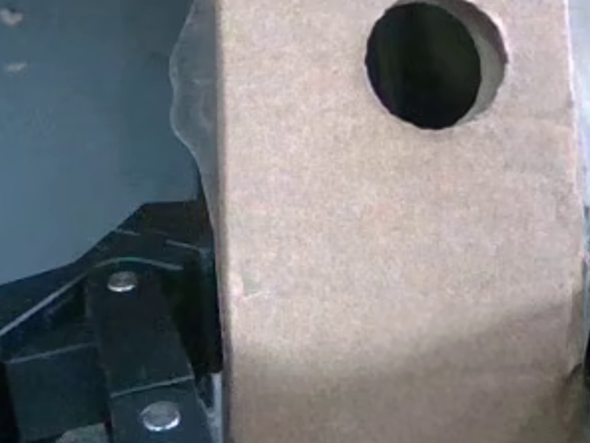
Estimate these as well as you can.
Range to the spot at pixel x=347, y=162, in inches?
Approximately 4.5in
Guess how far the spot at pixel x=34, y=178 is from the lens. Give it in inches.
Approximately 16.8in
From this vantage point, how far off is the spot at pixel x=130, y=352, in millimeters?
Approximately 104mm
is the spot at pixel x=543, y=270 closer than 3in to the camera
No
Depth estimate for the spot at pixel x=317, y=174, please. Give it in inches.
Approximately 4.5in
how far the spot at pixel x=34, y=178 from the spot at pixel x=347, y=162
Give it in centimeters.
Approximately 33.8cm
